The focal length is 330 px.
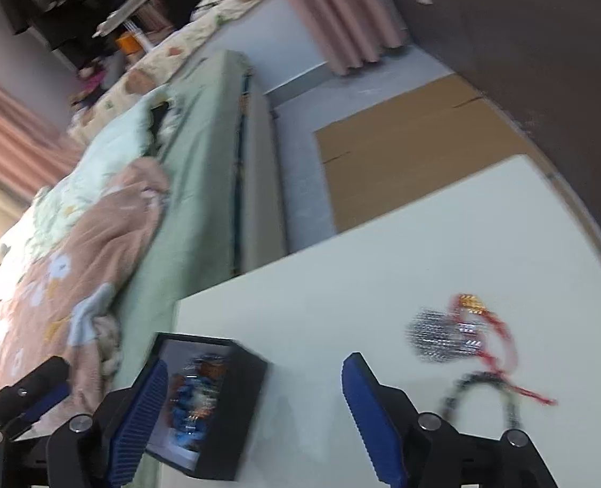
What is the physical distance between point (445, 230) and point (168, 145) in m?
0.764

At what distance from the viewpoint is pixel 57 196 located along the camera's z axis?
100.6cm

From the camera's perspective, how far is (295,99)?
1667 mm

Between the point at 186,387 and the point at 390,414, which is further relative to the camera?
the point at 186,387

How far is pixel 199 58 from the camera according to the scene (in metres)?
1.452

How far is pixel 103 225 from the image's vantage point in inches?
21.78

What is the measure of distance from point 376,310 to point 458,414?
0.368ft

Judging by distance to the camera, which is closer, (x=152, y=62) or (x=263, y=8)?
(x=263, y=8)

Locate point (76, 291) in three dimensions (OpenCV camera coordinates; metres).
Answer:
(-0.367, 0.073, 0.446)

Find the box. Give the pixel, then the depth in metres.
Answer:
[238,420], 0.236 metres

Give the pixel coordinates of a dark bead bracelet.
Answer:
(478, 388)

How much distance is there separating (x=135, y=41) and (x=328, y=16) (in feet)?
3.433

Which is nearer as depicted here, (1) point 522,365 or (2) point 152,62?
(1) point 522,365

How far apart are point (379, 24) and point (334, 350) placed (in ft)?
5.227

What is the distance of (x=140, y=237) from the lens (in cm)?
55.1

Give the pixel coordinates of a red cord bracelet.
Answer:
[494, 334]

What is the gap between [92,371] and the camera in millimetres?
362

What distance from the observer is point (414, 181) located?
3.074 feet

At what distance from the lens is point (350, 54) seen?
1.379 m

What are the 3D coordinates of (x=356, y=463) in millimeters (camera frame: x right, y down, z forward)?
(47, 158, 199)
